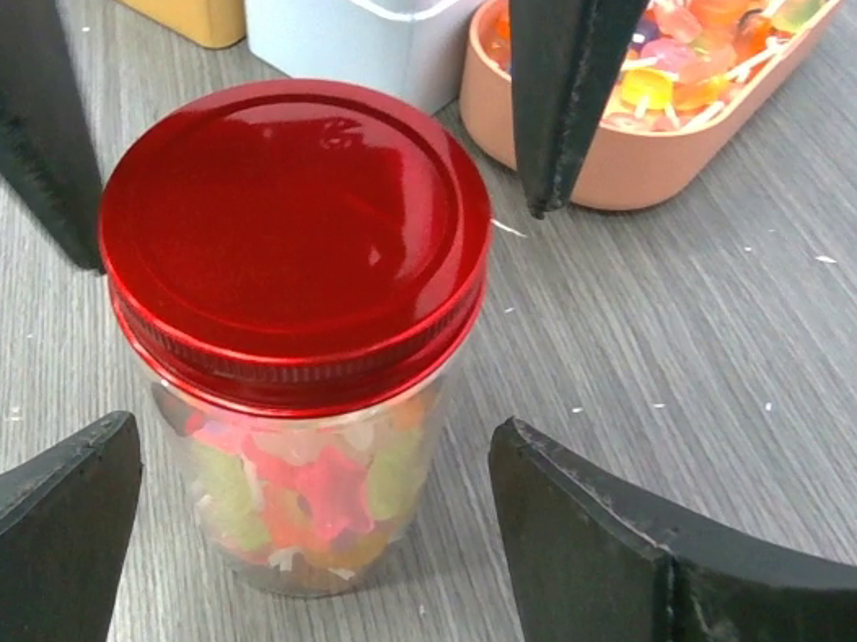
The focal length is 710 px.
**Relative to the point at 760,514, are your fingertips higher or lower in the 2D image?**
Higher.

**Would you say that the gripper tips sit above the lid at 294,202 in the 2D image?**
No.

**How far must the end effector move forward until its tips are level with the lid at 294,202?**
7 millimeters.

